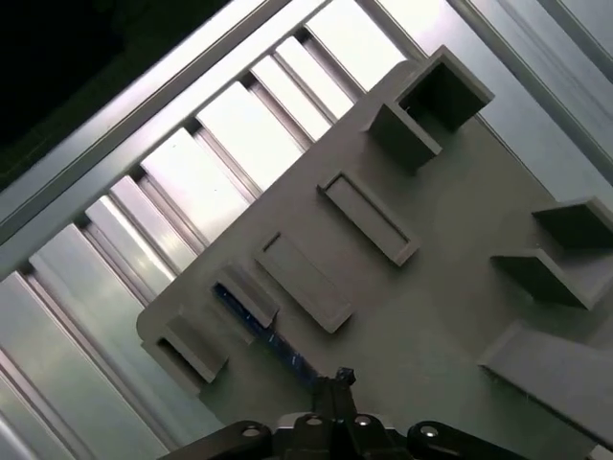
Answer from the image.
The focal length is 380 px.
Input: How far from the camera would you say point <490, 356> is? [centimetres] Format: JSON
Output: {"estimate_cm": 19.6}
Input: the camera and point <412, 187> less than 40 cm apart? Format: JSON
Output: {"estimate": true}
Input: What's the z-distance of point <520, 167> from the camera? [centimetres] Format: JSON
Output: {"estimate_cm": 20.2}
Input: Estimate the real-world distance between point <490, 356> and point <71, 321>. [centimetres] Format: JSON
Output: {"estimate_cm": 22.3}
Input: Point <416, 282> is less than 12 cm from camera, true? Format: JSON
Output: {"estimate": false}
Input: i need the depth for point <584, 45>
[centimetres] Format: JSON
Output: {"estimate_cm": 21.2}
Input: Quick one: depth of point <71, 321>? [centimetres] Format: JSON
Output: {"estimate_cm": 20.2}
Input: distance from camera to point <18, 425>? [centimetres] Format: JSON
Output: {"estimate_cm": 19.9}
